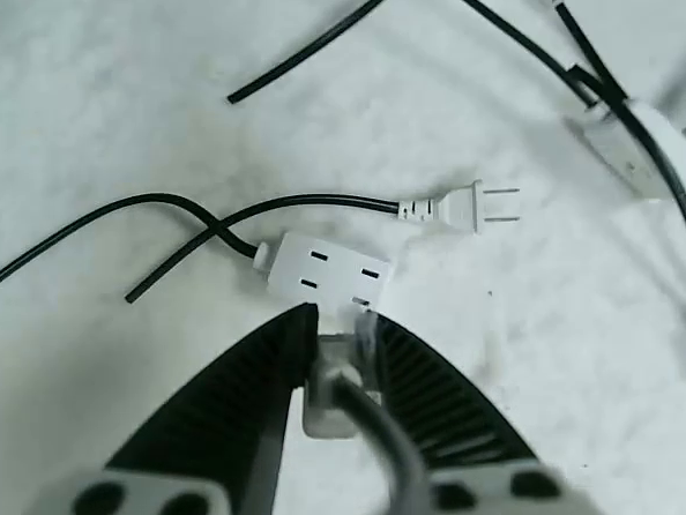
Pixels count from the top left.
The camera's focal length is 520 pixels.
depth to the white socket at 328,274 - 0.224 meters.
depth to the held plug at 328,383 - 0.118 meters.
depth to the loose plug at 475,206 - 0.232 meters.
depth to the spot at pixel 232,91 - 0.252 meters.
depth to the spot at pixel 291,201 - 0.237 meters.
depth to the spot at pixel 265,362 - 0.114 meters.
